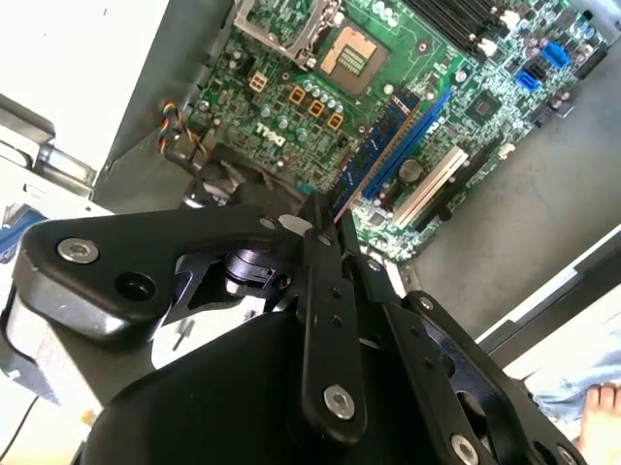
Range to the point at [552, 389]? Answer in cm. About 84.9 centimetres
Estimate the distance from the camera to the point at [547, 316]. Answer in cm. About 22.0 centimetres
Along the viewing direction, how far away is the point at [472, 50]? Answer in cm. About 27.9 centimetres
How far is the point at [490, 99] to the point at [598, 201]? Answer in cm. About 11.6 centimetres
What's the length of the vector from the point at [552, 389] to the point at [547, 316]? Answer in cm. About 80.9 centimetres
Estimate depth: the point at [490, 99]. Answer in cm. About 30.7 centimetres
